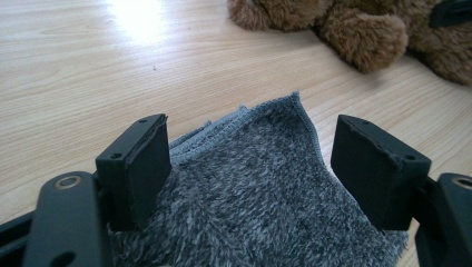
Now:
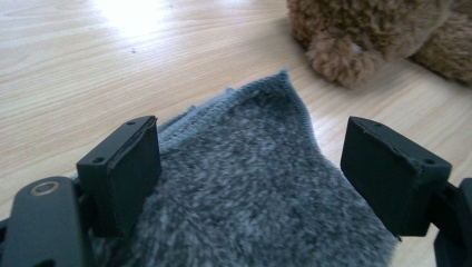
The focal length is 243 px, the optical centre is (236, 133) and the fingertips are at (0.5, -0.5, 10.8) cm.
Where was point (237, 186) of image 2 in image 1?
[250, 196]
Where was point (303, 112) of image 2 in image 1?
[311, 131]
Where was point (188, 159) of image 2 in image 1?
[205, 170]
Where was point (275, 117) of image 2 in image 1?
[286, 134]
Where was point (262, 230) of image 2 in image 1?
[272, 239]
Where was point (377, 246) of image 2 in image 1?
[380, 258]
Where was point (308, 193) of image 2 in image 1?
[315, 206]
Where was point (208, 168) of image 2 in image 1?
[224, 179]
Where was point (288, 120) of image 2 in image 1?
[298, 138]
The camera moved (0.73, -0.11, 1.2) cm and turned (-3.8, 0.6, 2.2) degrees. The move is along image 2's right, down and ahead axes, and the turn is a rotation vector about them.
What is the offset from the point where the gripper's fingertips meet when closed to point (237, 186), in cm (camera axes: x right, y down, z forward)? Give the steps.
Same point in image 1: (250, 196)
Lens distortion: small
Corrected for the turn = (250, 196) rotated by (3.8, -0.6, -2.2) degrees = (249, 179)
Parallax in x = 249 − 237 = 12 px
Pixels from centre = 249 − 236 = 13 px
Depth = (focal length × move right − pixels from centre × move ahead) ÷ parallax = (243 × 0.73 − 13 × 1.2) ÷ 12 = (177.39 − 15.6) ÷ 12 = 161.79 ÷ 12 = 13.5 cm
Right of the camera = (x − centre x) × depth ÷ focal length = (237 − 236) × 13.5 ÷ 243 = 0.1 cm
Down from the camera = (y − centre y) × depth ÷ focal length = (186 − 133) × 13.5 ÷ 243 = 2.9 cm
From the fingertips = (right, down, depth) − fingertips = (0.1, 2.9, 13.5) − (0.5, -0.5, 10.8) = (-0.4, 3.4, 2.7) cm
Is that point where the fingertips would close? no
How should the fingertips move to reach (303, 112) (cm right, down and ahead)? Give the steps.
Same point in image 1: (311, 131)
Lens distortion: small
Corrected for the turn = (311, 131) rotated by (3.8, -0.6, -2.2) degrees = (308, 112)
Parallax in x = 308 − 303 = 5 px, too small to triangulate
Depth by eye ≈ 15.3 cm
Right of the camera = (x − centre x) × depth ÷ focal length = (303 − 236) × 15.3 ÷ 243 = 4.2 cm
Down from the camera = (y − centre y) × depth ÷ focal length = (112 − 133) × 15.3 ÷ 243 = -1.3 cm
From the fingertips = (right, down, depth) − fingertips = (4.2, -1.3, 15.3) − (0.5, -0.5, 10.8) = (3.7, -0.8, 4.5) cm
Is that point where the fingertips would close? no
